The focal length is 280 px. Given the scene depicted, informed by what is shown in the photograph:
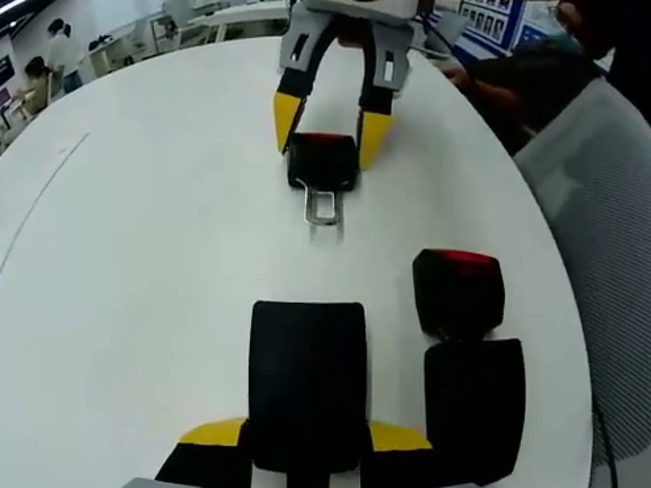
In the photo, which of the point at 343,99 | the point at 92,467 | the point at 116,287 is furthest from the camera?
the point at 343,99

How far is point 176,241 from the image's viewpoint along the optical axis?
17.4 centimetres

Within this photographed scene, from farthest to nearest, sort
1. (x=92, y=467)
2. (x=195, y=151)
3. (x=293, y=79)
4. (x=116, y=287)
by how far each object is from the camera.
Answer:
1. (x=195, y=151)
2. (x=293, y=79)
3. (x=116, y=287)
4. (x=92, y=467)

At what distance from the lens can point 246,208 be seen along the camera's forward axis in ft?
0.635

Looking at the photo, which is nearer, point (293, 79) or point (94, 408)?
point (94, 408)

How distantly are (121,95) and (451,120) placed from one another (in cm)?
51.9

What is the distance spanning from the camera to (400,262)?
0.179 metres

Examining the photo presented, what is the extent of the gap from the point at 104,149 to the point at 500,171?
453mm

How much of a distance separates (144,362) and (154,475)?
0.068 meters

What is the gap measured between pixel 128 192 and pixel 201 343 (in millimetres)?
161

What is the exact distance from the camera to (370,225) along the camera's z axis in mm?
194

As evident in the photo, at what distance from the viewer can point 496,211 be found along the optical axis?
22.3 cm

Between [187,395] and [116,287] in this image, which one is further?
[116,287]

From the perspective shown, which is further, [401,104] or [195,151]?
[401,104]

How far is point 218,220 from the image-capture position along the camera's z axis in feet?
0.611

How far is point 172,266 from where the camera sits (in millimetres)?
163

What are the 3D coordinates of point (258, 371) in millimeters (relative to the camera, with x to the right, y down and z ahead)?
(-26, 50, 99)

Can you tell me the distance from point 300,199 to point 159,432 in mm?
178

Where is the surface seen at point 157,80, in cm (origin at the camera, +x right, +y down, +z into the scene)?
(-27.6, -30.0, 36.1)

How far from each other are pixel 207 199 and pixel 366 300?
0.137 metres

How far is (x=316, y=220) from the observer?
0.185 meters

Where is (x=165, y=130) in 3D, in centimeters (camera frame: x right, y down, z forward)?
(-17.1, -13.3, 25.5)

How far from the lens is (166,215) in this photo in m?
0.187
